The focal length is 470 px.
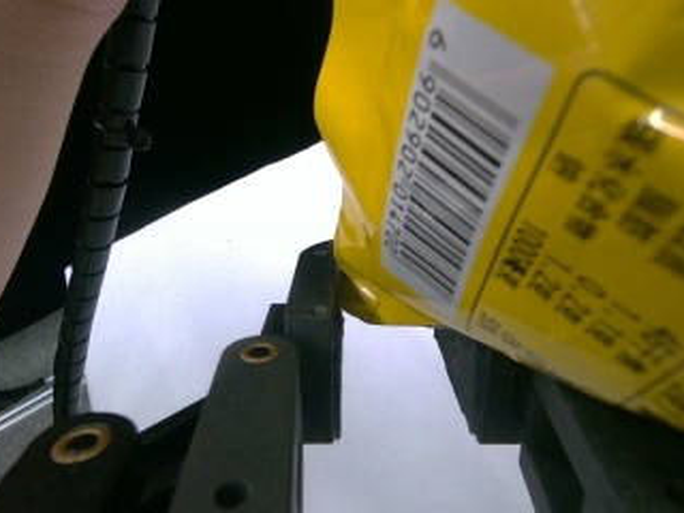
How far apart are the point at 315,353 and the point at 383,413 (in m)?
0.159

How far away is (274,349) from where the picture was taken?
73 millimetres

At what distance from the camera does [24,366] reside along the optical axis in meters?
1.185

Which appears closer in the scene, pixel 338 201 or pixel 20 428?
pixel 338 201

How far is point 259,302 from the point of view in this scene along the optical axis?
294 mm

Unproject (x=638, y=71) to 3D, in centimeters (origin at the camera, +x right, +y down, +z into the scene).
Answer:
(2.5, -1.6, 3.9)

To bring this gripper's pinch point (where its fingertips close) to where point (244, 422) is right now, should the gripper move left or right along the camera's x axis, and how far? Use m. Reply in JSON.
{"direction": "left", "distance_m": 0.024}

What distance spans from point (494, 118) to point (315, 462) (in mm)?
203

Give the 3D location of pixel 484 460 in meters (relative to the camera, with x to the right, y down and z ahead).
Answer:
(0.062, 0.089, 0.200)

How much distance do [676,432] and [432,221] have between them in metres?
0.039

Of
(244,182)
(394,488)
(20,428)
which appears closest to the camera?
(394,488)

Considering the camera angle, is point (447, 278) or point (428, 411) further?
point (428, 411)

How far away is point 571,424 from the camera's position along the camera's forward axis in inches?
2.32

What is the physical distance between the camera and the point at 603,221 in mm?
45

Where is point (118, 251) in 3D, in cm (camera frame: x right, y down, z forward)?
(-17.2, -0.4, 36.3)

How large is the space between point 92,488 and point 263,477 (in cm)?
1.9

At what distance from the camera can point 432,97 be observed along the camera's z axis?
53mm

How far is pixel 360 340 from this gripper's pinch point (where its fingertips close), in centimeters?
15.0

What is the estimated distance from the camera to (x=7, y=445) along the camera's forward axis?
106.6 cm

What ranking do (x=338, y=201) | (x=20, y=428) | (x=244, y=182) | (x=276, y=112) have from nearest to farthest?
(x=338, y=201), (x=244, y=182), (x=276, y=112), (x=20, y=428)

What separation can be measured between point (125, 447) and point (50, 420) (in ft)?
4.190

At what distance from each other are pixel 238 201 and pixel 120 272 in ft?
0.331

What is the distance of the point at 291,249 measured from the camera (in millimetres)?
322

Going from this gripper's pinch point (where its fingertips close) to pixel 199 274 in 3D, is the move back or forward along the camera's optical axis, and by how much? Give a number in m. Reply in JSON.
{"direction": "forward", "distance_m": 0.212}

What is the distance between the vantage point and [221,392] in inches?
2.50

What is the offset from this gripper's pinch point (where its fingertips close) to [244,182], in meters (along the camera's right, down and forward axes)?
(-0.092, -0.068, 0.278)

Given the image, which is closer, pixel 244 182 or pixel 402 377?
pixel 402 377
